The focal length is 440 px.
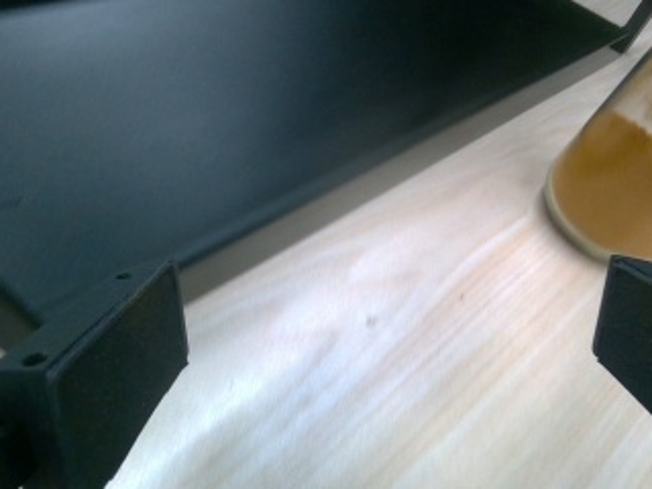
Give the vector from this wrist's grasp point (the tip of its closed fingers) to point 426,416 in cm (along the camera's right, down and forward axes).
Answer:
(1.8, 5.0, 3.1)

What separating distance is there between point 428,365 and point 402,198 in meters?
0.081

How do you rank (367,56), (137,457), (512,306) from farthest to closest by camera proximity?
(367,56)
(512,306)
(137,457)

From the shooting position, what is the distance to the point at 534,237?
0.656 ft

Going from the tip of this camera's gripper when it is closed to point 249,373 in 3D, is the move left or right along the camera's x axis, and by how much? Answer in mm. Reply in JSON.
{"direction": "left", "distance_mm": 40}

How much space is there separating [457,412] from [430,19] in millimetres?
246

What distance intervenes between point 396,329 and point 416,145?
0.094 metres

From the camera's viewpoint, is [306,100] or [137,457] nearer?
[137,457]

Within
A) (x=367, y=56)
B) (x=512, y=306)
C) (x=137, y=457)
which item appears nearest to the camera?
(x=137, y=457)

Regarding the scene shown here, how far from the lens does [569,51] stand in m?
0.282

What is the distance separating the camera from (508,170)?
0.226 metres

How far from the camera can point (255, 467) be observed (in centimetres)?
12.8

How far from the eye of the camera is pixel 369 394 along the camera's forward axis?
145mm

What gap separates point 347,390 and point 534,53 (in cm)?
24.8

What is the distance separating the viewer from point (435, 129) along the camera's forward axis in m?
0.217

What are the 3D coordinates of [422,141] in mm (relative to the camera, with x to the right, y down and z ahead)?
(47, -50, 212)

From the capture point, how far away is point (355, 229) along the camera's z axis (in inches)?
7.40

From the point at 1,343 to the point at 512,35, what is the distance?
0.314 metres

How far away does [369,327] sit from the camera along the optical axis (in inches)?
6.30

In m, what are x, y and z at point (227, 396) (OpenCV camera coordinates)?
(-0.031, 0.047, 0.138)

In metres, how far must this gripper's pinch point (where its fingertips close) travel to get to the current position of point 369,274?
0.063

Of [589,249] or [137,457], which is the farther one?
[589,249]

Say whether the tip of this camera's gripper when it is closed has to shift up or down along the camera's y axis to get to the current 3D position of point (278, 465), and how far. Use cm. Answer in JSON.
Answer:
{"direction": "down", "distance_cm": 5.8}

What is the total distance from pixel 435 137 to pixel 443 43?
89 mm

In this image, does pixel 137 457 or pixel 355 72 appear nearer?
pixel 137 457

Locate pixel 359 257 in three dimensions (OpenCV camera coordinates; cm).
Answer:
(1.4, 0.5, 17.9)

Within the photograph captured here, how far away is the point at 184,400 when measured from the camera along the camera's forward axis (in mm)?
135
